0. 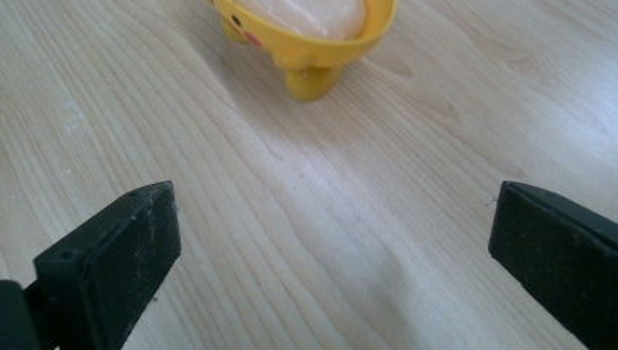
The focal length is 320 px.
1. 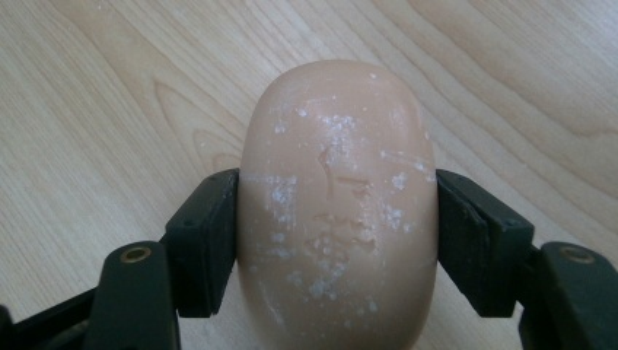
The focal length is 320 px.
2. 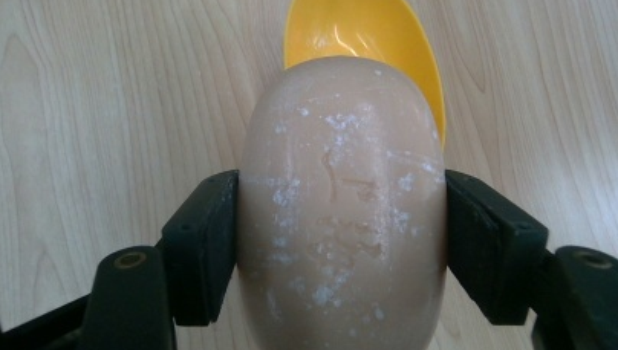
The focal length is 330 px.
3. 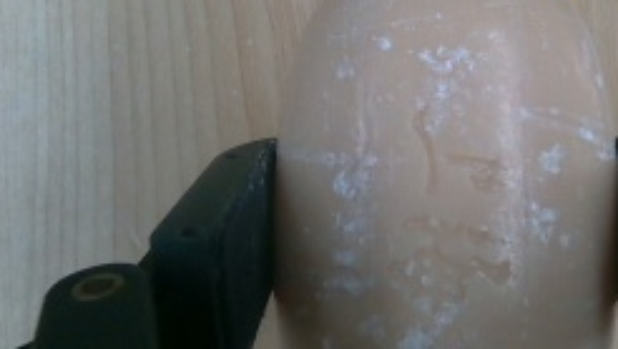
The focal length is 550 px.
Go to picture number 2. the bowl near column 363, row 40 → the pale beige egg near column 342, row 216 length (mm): 149
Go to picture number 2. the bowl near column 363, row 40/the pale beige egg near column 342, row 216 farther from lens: bowl
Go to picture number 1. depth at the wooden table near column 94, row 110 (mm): 148
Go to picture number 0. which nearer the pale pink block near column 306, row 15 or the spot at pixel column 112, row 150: pale pink block near column 306, row 15
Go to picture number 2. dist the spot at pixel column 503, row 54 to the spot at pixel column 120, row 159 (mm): 264
